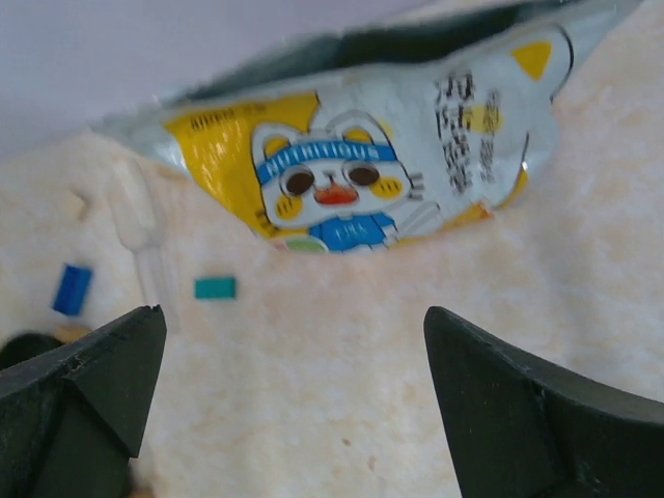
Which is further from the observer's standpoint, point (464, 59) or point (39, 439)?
point (464, 59)

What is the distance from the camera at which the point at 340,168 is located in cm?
31.5

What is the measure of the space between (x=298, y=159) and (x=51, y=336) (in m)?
0.421

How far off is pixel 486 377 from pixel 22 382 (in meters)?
0.094

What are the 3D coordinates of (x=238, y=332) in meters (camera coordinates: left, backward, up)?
(0.111, -0.520, -0.098)

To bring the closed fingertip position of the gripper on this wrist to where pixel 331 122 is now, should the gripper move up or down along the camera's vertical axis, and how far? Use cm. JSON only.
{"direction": "up", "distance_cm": 10.0}

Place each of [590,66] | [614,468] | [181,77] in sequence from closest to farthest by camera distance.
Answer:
[614,468] < [590,66] < [181,77]

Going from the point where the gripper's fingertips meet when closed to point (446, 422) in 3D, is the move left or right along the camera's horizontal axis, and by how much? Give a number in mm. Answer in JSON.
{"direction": "right", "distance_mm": 46}

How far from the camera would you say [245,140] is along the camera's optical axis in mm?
296

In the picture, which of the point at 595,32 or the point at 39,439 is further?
the point at 595,32

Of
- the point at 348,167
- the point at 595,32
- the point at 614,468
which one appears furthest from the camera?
the point at 348,167

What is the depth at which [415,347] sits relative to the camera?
18.47 inches

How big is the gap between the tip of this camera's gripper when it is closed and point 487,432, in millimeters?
70

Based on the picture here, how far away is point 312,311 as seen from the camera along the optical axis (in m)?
0.502

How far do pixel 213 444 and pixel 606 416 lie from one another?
1.684 ft

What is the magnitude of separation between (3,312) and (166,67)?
0.422 m

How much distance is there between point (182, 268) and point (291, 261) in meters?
0.145

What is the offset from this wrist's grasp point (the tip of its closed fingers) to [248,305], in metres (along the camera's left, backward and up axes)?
(0.085, -0.374, -0.045)

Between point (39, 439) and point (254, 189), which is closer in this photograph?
point (39, 439)

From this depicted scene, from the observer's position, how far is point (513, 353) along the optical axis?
0.105 m

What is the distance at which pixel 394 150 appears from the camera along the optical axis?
29.2 cm

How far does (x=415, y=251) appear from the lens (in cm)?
48.6

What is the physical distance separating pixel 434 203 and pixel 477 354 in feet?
0.786

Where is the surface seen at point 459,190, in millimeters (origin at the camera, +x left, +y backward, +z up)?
(-91, -330, 42)

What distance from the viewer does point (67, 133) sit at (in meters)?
0.637

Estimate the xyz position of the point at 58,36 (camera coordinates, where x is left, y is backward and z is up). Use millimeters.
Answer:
(297, -465, 230)

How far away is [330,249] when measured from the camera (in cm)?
37.7
